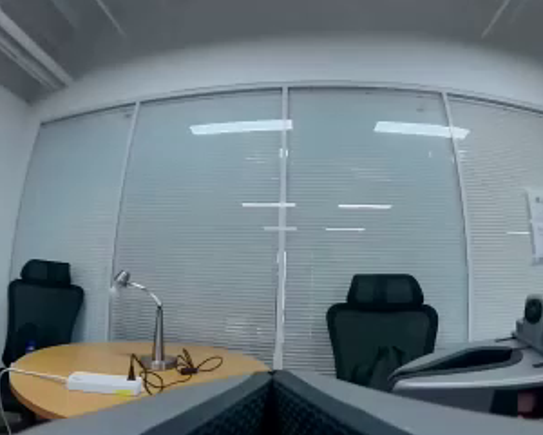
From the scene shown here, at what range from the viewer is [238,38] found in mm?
1939

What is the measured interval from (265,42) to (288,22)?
0.919 ft

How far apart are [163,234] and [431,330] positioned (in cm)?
155.1

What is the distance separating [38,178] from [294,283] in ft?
7.307

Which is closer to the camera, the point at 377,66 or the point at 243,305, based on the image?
the point at 243,305

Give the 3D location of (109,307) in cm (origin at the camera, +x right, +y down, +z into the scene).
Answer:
(-104.2, 56.2, 153.9)

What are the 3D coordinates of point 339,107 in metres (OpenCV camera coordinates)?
(0.435, -0.711, 1.690)

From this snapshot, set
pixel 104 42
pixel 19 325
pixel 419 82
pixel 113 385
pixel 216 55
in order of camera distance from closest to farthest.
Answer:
pixel 113 385 → pixel 19 325 → pixel 419 82 → pixel 216 55 → pixel 104 42

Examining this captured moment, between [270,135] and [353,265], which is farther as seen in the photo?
[270,135]

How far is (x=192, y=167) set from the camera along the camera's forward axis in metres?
1.700

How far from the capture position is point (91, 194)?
1758 millimetres

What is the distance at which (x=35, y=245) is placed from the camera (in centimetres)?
173.1

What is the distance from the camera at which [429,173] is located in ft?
4.987

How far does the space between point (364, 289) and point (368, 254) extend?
29.2cm

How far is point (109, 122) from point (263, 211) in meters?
1.436

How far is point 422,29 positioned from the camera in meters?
1.798

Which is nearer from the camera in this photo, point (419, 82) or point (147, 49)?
point (419, 82)

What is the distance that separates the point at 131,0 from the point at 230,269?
8.753 ft

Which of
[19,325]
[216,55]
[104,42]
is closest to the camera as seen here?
[19,325]

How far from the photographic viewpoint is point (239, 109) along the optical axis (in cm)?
176.7

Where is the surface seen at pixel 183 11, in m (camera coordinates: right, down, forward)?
(-0.773, -1.858, 2.103)

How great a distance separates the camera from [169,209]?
64.95 inches

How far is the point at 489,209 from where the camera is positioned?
142.5 cm
